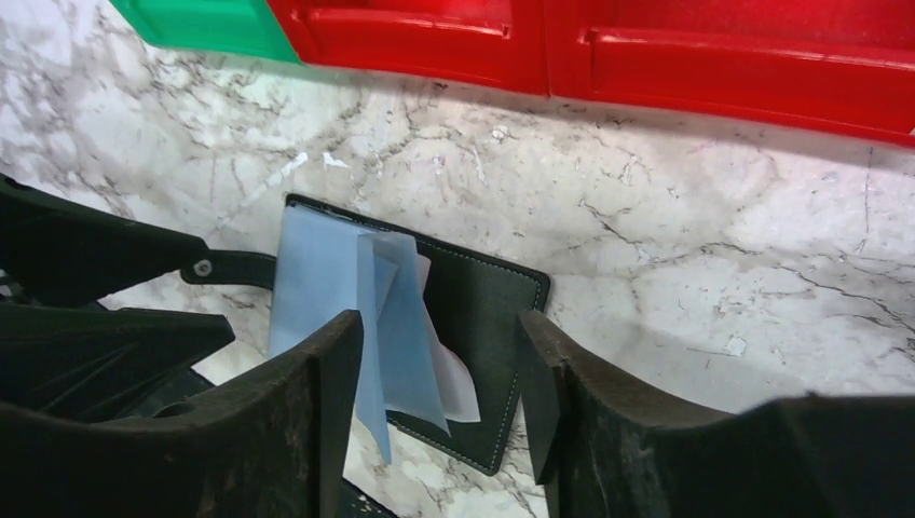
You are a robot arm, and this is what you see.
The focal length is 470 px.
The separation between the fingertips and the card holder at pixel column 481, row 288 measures 74mm.
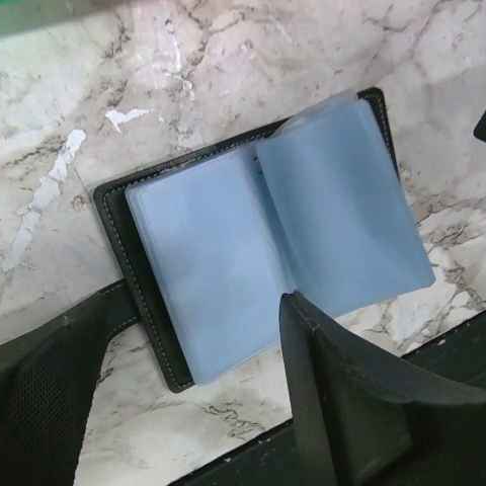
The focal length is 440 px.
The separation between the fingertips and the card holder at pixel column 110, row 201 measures 61mm.
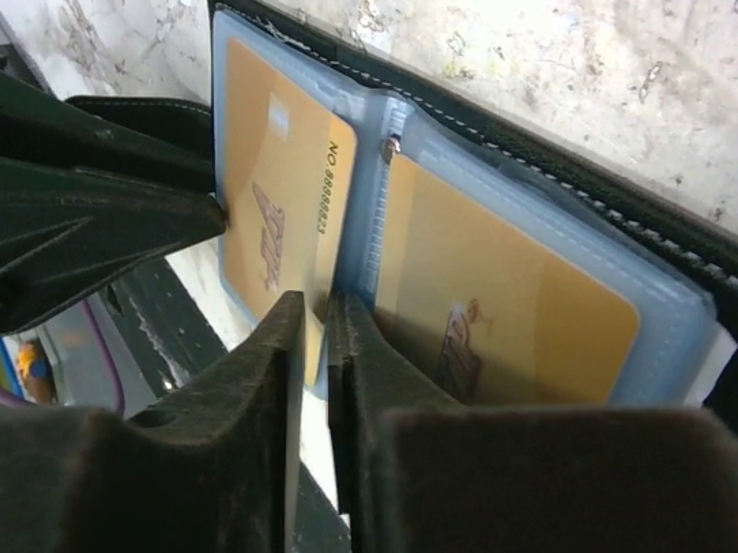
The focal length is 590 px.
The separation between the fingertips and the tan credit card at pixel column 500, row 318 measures 57mm.
